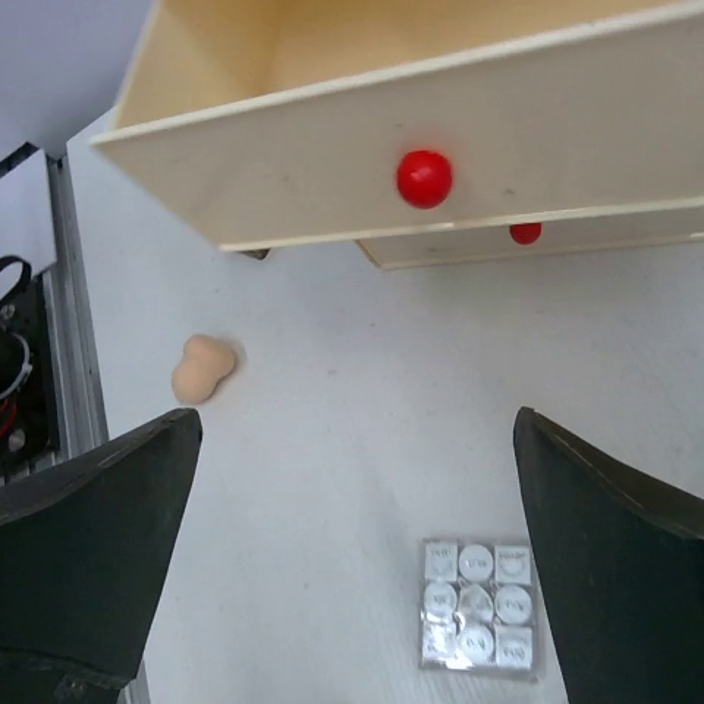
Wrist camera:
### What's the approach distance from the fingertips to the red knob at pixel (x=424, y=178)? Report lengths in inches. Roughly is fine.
Estimated 3 inches.

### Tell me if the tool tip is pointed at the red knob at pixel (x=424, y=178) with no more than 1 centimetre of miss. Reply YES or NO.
NO.

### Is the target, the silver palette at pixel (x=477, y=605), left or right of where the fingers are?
Going by the photo, right.

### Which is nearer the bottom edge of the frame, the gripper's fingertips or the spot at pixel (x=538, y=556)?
The spot at pixel (x=538, y=556) is closer to the bottom edge than the gripper's fingertips.

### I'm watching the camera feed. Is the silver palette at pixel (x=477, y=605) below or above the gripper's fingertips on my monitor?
In the frame, the silver palette at pixel (x=477, y=605) is below the gripper's fingertips.

